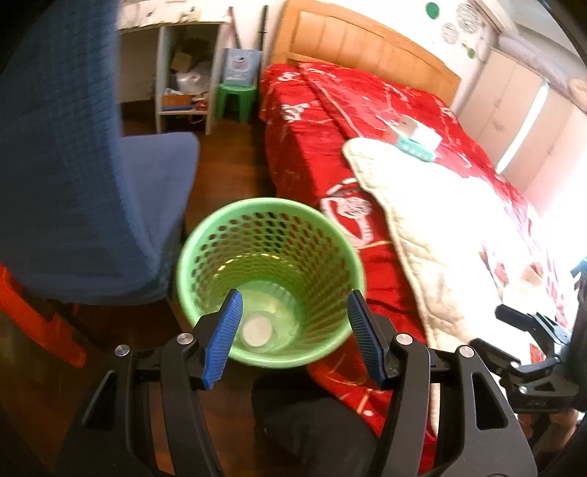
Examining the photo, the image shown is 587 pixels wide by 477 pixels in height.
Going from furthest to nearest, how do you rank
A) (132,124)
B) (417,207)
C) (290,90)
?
1. (132,124)
2. (290,90)
3. (417,207)

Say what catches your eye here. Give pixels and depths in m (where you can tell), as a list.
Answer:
- cream quilted blanket (422, 220): 0.329 m
- small green plastic stool (237, 90): 1.264 m
- dark wooden floor (228, 173): 1.109 m
- clear round plastic lid (257, 328)

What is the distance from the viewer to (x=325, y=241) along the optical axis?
392mm

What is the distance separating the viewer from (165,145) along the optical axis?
0.436 metres

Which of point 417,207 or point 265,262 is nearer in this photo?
point 417,207

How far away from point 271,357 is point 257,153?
1228mm

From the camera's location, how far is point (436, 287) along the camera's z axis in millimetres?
259

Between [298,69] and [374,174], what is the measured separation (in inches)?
45.03

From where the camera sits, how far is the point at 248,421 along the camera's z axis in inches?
19.10

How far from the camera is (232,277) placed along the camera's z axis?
49.1 cm

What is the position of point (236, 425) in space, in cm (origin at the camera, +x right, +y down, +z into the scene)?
(-16.9, 54.7, 46.9)

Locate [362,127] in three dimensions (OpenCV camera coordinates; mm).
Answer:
(198, -325, 594)

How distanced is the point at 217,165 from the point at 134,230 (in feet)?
3.427

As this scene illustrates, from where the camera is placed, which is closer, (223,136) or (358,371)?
(358,371)

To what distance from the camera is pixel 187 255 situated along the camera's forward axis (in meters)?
0.291

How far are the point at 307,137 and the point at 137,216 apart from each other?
1.750 ft

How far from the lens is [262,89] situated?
118.3cm

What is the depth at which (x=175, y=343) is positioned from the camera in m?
0.069
